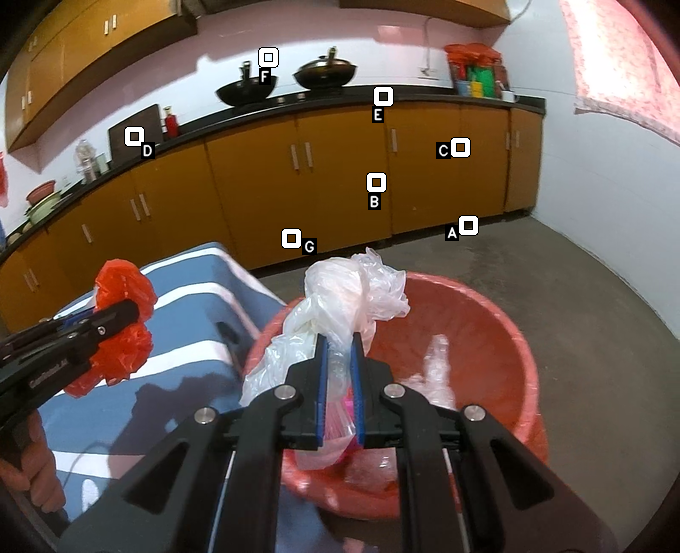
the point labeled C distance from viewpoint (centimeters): 110
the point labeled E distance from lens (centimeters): 90
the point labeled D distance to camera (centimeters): 106
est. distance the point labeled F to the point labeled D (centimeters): 95
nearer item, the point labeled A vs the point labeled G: point labeled G
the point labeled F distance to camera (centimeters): 109
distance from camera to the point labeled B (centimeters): 113
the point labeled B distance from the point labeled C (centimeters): 49
